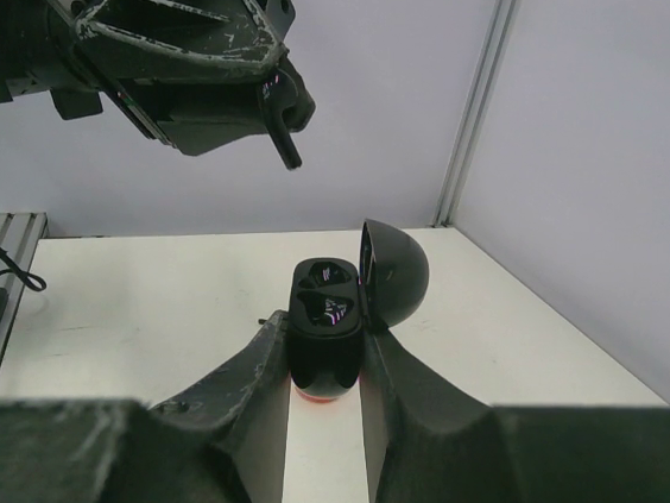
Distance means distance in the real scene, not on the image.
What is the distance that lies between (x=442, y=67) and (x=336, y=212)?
318 mm

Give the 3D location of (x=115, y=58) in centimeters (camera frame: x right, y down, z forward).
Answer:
(-8.1, -7.1, 17.1)

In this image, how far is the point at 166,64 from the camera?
161 mm

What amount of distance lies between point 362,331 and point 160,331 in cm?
43.9

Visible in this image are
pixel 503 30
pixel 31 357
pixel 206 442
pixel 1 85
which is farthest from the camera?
pixel 503 30

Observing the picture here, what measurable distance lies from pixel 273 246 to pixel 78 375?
1.134 feet

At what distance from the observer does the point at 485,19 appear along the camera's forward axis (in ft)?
2.627

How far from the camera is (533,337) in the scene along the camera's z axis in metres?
0.623

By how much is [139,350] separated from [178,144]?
34.3 cm

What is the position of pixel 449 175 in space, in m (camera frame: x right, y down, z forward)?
(0.229, -0.151, 0.929)

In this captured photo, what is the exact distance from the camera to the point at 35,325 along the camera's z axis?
1.599 ft

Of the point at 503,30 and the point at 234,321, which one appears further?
the point at 503,30

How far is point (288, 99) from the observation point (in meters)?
0.151

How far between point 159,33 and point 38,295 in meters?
0.473

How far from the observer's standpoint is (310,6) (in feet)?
2.278

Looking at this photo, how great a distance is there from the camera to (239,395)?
3.17 inches

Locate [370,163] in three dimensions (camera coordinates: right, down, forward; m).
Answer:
(0.065, -0.162, 0.865)

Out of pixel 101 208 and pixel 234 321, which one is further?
pixel 101 208

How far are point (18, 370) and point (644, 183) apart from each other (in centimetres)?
73.9

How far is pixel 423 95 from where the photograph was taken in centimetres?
83.4

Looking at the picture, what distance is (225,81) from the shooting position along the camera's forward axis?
154mm

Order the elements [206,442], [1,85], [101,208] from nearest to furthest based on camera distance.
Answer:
[206,442] < [1,85] < [101,208]

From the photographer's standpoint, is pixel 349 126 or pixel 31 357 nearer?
pixel 31 357
